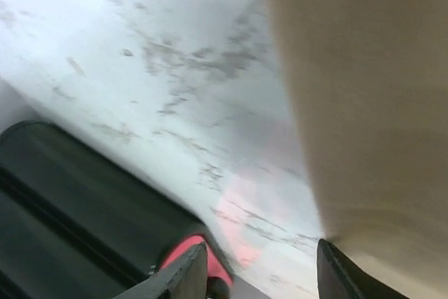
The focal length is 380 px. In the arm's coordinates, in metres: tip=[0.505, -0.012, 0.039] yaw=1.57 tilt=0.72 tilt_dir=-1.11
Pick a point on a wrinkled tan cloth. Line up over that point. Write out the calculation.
Wrinkled tan cloth: pixel (429, 72)
Where the gripper would land: (292, 208)
Error right in the image ≈ 0.022 m
Error up in the image ≈ 0.094 m
Image right, in the arm's axes = (cos(yaw), sin(yaw)) = (cos(1.57), sin(1.57)) = (0.001, 1.000)
Image up, in the arm's axes = (-sin(yaw), cos(yaw)) = (-1.000, 0.001)
Move = error right × image right + error up × image up = 0.022 × (0.001, 1.000) + 0.094 × (-1.000, 0.001) = (-0.094, 0.022) m
Target = tip + move = (0.505, -0.012) + (-0.094, 0.022) = (0.411, 0.010) m
Length of the move = √((-0.094)² + 0.022²) = 0.097 m
Lined up before the move (within 0.02 m)? 0.097 ≥ 0.02, so no
